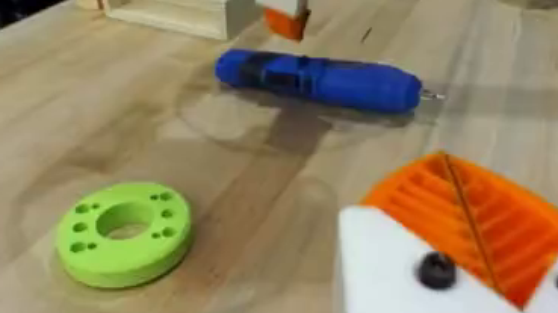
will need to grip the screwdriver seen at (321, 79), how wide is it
Approx. 0.04 metres.

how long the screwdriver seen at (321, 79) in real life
Approx. 0.21 metres.

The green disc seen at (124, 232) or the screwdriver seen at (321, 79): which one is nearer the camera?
The green disc.

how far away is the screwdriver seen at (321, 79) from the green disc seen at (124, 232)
Approx. 0.23 metres.

